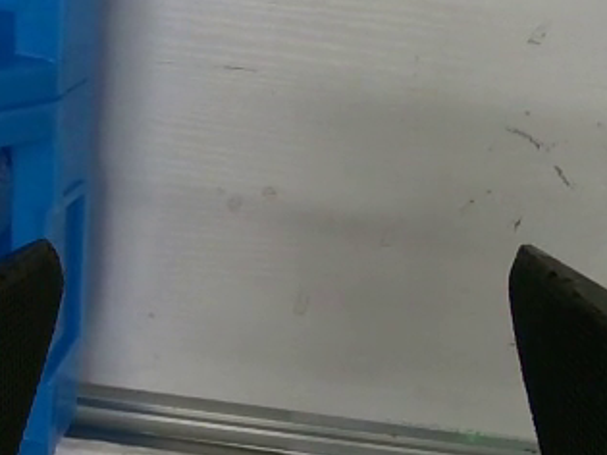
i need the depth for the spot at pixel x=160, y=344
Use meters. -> 0.344 m.
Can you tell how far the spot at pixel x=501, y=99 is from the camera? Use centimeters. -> 28.2 cm.
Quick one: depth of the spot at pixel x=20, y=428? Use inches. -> 5.3 in.
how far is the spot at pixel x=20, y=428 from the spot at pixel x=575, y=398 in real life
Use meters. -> 0.093 m.
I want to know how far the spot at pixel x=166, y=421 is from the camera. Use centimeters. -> 36.1 cm.
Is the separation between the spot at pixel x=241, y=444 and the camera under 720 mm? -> Yes.
